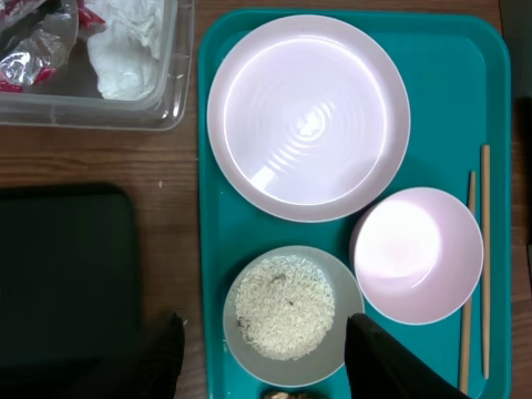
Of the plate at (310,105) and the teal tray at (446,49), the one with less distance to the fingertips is the plate.
